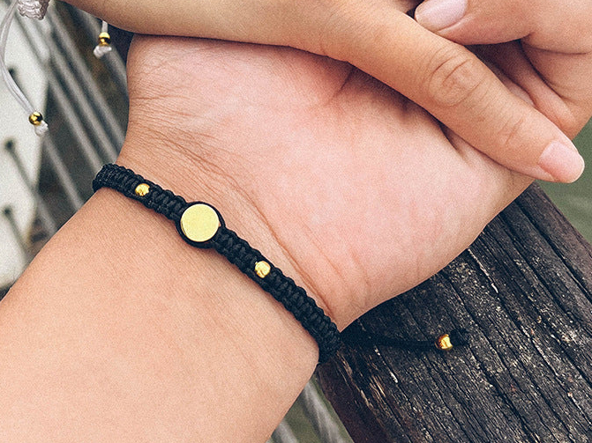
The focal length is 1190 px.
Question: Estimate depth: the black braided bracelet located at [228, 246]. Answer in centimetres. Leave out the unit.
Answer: 27.2

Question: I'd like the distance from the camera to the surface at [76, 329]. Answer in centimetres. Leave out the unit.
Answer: 25.9

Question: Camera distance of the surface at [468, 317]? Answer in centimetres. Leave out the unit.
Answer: 26.9

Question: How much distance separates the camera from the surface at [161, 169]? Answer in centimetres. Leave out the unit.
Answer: 28.9

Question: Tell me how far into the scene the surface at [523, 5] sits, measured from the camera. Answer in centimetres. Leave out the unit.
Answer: 28.6

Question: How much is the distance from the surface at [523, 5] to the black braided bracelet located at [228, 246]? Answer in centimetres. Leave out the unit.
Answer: 9.1

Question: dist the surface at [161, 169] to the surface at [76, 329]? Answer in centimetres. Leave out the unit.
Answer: 4.8

